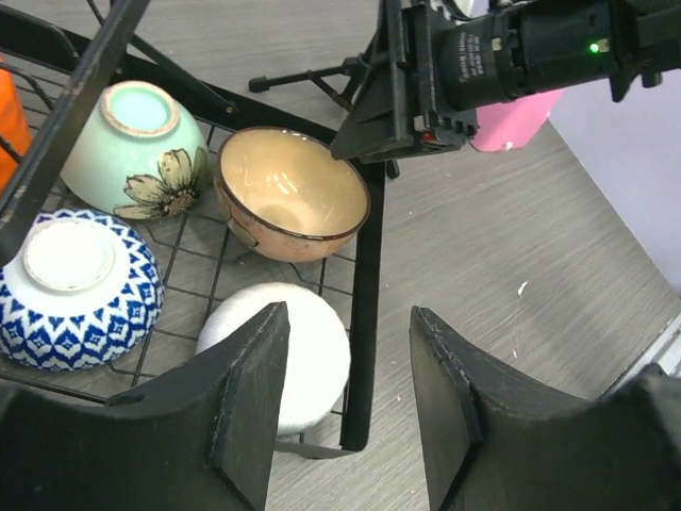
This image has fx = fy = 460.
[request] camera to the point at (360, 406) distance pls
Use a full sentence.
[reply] In this image, the depth of the point at (360, 406) is roughly 348 millimeters.
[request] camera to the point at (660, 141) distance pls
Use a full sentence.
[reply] In this image, the depth of the point at (660, 141) is roughly 654 millimeters.
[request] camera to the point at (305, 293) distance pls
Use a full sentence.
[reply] In this image, the depth of the point at (305, 293) is roughly 354 millimeters.
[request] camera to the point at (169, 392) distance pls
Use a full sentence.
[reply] In this image, the depth of the point at (169, 392) is roughly 77 millimeters.
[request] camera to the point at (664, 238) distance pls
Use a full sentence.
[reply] In this image, the depth of the point at (664, 238) is roughly 699 millimeters.
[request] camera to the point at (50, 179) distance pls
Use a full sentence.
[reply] In this image, the depth of the point at (50, 179) is roughly 143 millimeters.
